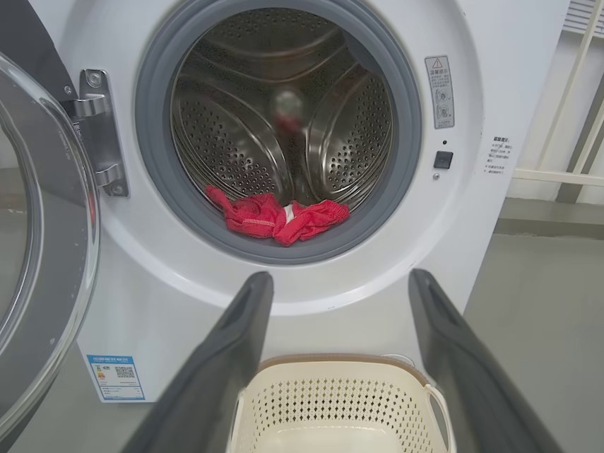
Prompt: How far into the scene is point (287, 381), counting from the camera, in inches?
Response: ~22.2 in

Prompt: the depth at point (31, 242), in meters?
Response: ~0.314 m

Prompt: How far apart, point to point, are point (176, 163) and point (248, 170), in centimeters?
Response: ~35.4 cm

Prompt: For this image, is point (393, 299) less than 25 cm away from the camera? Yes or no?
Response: no

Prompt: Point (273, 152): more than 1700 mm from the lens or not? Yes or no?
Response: no

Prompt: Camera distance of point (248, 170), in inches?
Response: ~32.4 in

